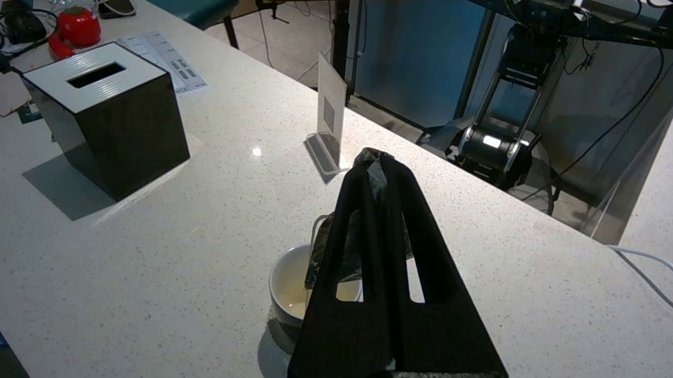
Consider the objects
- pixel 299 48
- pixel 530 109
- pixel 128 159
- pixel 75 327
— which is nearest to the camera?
pixel 75 327

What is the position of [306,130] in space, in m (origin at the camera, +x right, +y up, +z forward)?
(-0.056, 0.106, 0.733)

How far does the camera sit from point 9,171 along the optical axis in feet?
2.070

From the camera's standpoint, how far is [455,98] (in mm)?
1666

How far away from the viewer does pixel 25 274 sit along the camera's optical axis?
0.507 m

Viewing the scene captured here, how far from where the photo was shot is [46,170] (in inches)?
25.04

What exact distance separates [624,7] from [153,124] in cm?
129.1

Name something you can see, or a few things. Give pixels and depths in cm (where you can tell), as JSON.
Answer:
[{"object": "dark greenish tea bag", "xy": [318, 250]}, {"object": "cup", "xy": [289, 282], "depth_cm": 40.9}]

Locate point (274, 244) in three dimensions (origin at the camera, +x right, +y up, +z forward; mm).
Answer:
(-85, -76, 551)

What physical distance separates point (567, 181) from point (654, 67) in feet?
1.615

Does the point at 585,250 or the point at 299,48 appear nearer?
the point at 585,250

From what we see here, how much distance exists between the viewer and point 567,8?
101.5cm

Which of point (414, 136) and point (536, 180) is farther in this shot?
point (414, 136)

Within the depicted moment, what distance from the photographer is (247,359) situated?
1.446ft

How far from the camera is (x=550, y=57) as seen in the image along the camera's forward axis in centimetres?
109.8

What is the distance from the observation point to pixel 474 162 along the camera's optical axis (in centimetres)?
136.3

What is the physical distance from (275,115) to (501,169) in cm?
84.3

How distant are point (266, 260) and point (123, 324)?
6.99 inches
